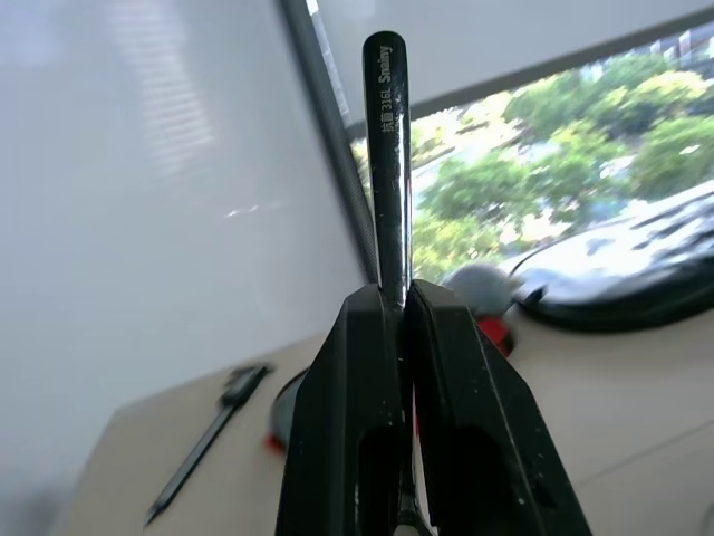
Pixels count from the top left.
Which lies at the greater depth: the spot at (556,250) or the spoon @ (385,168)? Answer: spot at (556,250)
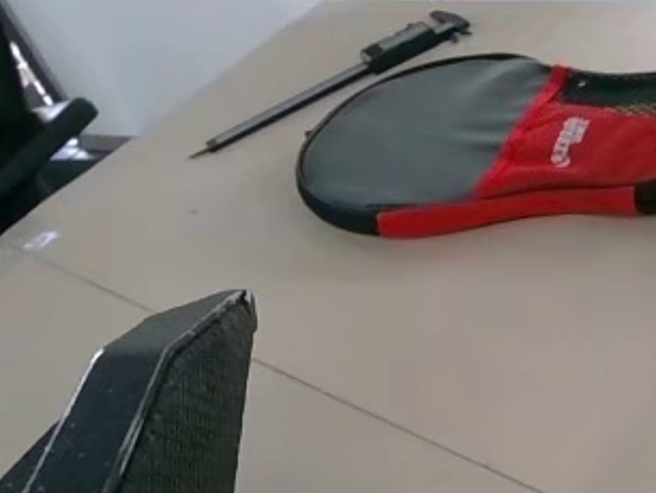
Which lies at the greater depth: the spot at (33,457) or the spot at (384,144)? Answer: spot at (384,144)
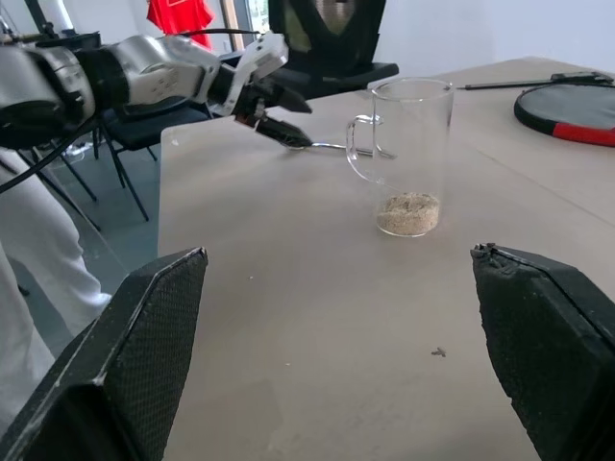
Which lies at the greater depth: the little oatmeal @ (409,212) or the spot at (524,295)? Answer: little oatmeal @ (409,212)
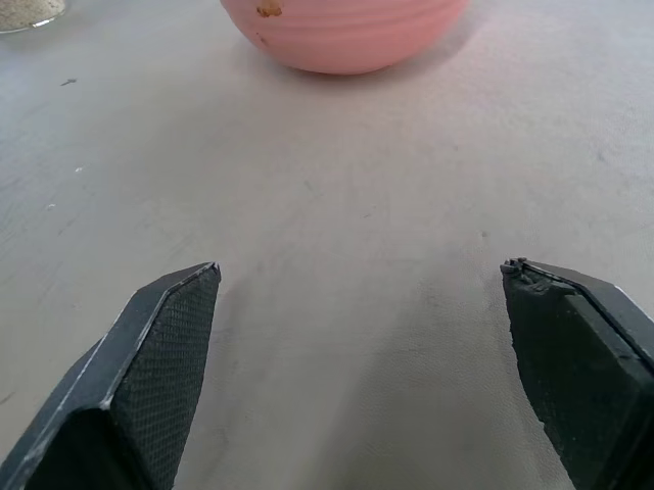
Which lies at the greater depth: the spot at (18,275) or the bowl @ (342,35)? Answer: bowl @ (342,35)
